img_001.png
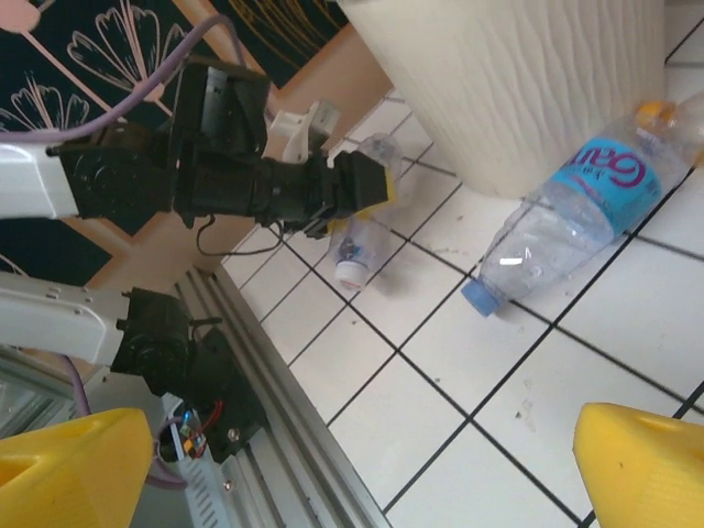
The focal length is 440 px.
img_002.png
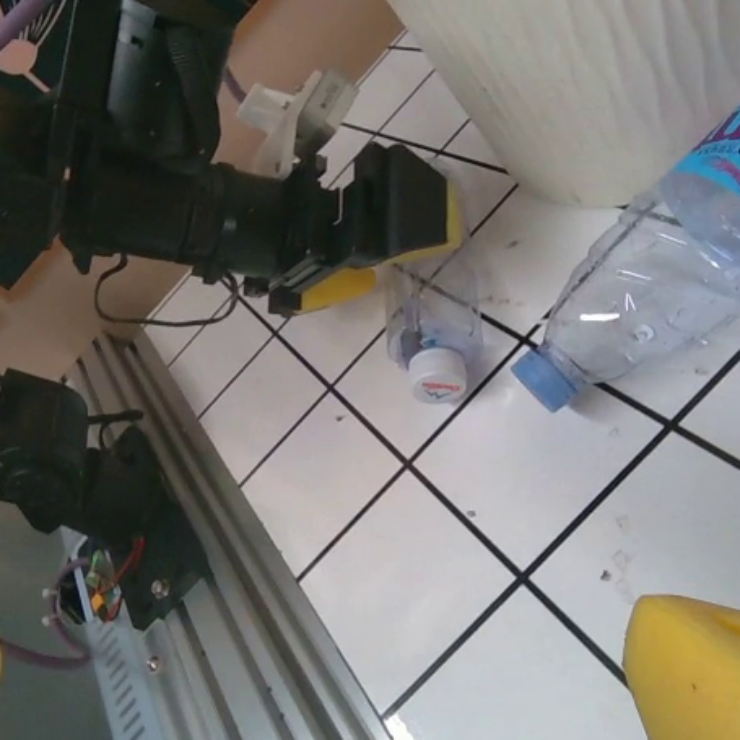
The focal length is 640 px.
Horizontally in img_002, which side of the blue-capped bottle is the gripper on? Left.
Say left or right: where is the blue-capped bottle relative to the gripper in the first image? Right.
